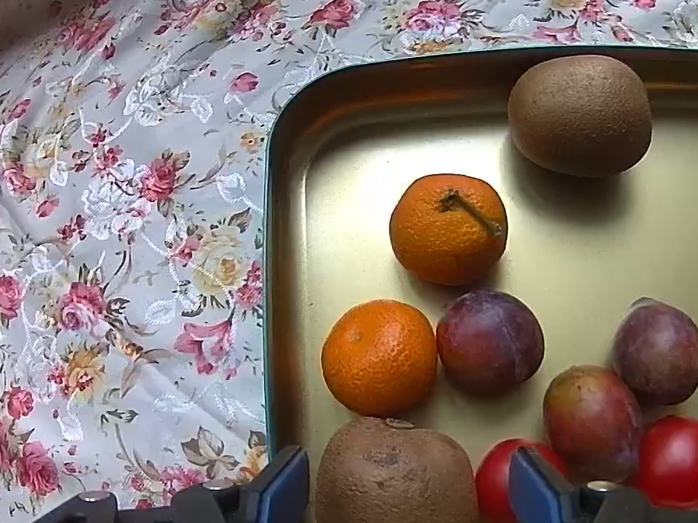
the orange at x=450, y=220 physical width	42 mm.
larger camera distance the orange at x=450, y=220 or the floral cloth at x=56, y=42	The floral cloth.
the kiwi at x=577, y=114 / the orange at x=450, y=220 distance	64 mm.
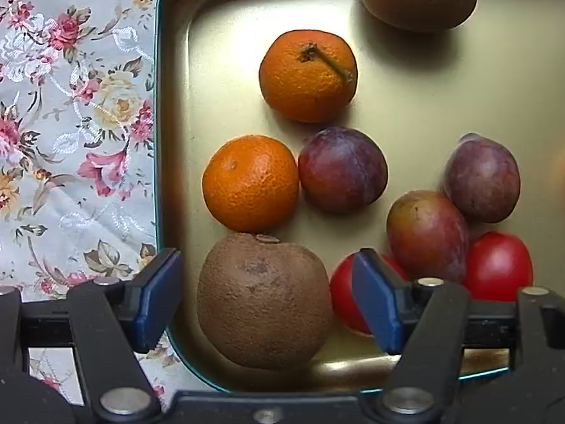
the kiwi at x=263, y=289 physical width	51 mm.
larger camera distance the kiwi at x=263, y=289 or the orange at x=309, y=69	The orange.
the orange at x=309, y=69 / the kiwi at x=263, y=289 distance	92 mm.
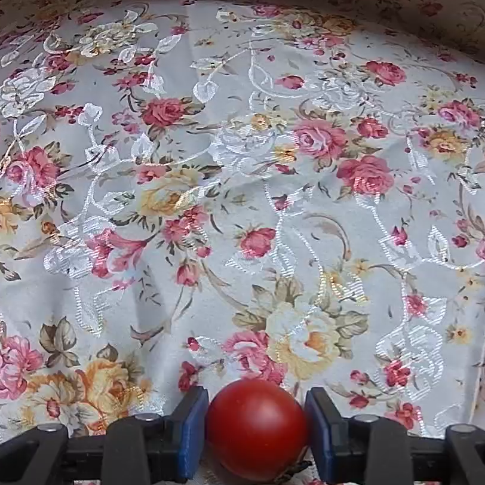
the red tomato at x=257, y=431 physical width	31 mm.
larger camera distance the red tomato at x=257, y=431 or the flowery cloth at x=94, y=162	The flowery cloth.
the red tomato at x=257, y=431 / the flowery cloth at x=94, y=162 distance	152 mm.
